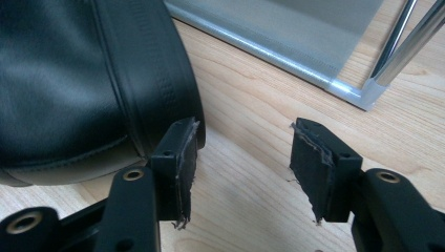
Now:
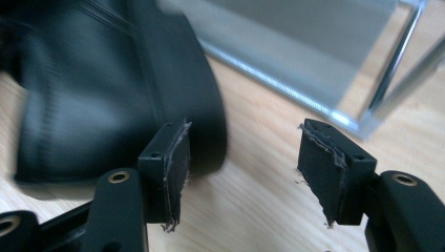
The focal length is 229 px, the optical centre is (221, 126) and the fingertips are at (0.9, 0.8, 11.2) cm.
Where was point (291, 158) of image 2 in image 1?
[288, 131]
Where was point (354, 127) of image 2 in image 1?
[356, 95]
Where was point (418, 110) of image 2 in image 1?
[426, 77]
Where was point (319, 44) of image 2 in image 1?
[317, 13]
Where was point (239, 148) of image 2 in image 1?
[231, 121]
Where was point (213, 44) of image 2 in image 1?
[197, 15]
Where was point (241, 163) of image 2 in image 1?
[232, 135]
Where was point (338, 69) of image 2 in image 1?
[338, 39]
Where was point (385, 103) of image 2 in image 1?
[388, 71]
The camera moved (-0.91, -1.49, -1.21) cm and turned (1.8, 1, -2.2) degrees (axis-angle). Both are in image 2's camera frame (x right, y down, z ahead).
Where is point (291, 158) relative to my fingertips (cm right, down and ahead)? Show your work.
In image 1: (288, 131)
Lens distortion: small
Corrected for the turn = (288, 131) rotated by (-1.8, -1, 2.2) degrees = (283, 141)
Parallax in y = 141 − 158 = -17 px
Pixels from centre = 141 − 126 = 15 px
Depth = (focal length × move down − pixels from centre × move ahead) ÷ parallax = (229 × (-1.49) − 15 × (-1.21)) ÷ (-17) = (-341.21 − (-18.15)) ÷ (-17) = -323.06 ÷ (-17) = 19.0 cm
Right of the camera = (x − centre x) × depth ÷ focal length = (291 − 221) × 19.0 ÷ 229 = 5.8 cm
Down from the camera = (y − centre y) × depth ÷ focal length = (158 − 126) × 19.0 ÷ 229 = 2.7 cm
From the fingertips = (right, down, depth) − fingertips = (5.8, 2.7, 19.0) − (0.9, 0.8, 11.2) = (4.9, 1.9, 7.8) cm
Would the fingertips close on that exact spot? no
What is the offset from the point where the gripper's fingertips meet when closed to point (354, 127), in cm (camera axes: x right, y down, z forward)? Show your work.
In image 1: (356, 95)
Lens distortion: small
Corrected for the turn = (356, 95) rotated by (-1.8, -1, 2.2) degrees = (351, 108)
Parallax in y = 108 − 127 = -19 px
Pixels from centre = 108 − 126 = -18 px
Depth = (focal length × move down − pixels from centre × move ahead) ÷ parallax = (229 × (-1.49) − (-18) × (-1.21)) ÷ (-19) = (-341.21 − 21.78) ÷ (-19) = -362.99 ÷ (-19) = 19.1 cm
Right of the camera = (x − centre x) × depth ÷ focal length = (354 − 221) × 19.1 ÷ 229 = 11.1 cm
Down from the camera = (y − centre y) × depth ÷ focal length = (127 − 126) × 19.1 ÷ 229 = 0.1 cm
From the fingertips = (right, down, depth) − fingertips = (11.1, 0.1, 19.1) − (0.9, 0.8, 11.2) = (10.2, -0.7, 7.9) cm
Would the fingertips close on that exact spot? no
